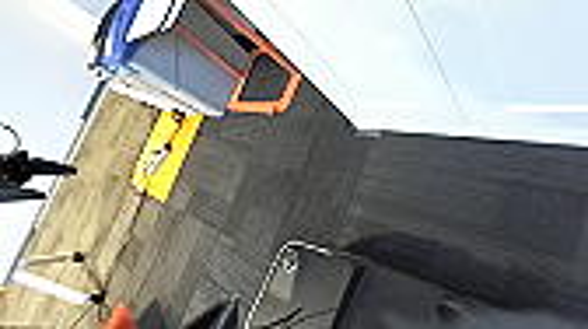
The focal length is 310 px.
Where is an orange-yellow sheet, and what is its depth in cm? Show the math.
Location: (155, 183)
Opposite edges: (147, 191), (177, 124)
Size in pixels = √((177 - 147)² + (191 - 124)²) = 73 px
Actual size ≈ 49.7 cm
Depth = focal length × actual size / size in pixels = 310 × 49.7 / 73 = 211.1 cm
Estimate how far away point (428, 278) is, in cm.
86.2
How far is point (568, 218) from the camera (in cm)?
72.5
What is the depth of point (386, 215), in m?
1.002
